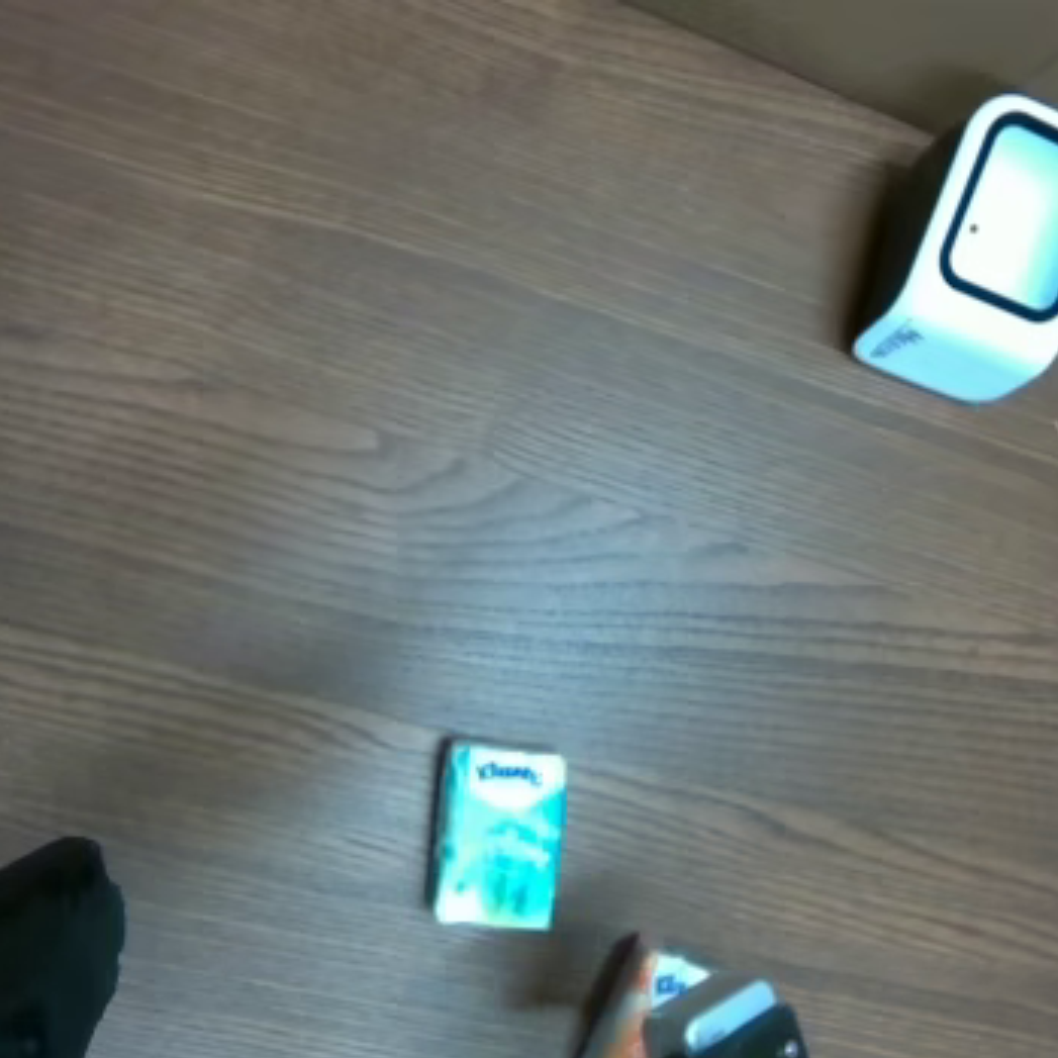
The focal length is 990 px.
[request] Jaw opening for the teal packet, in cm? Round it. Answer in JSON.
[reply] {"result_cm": 5}
